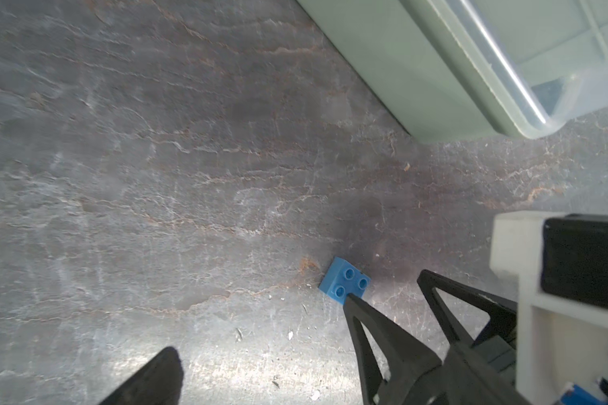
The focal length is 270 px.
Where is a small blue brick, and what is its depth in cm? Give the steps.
Position in the image: (343, 281)
Endpoints: (327, 271), (362, 295)
Size in pixels = √((362 - 327)² + (295 - 271)²) = 42 px
Actual size ≈ 3.7 cm
Depth = focal length × actual size / size in pixels = 270 × 3.7 / 42 = 23.8 cm
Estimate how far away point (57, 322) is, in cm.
17.6
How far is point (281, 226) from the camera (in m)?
0.230
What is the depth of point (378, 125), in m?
0.264
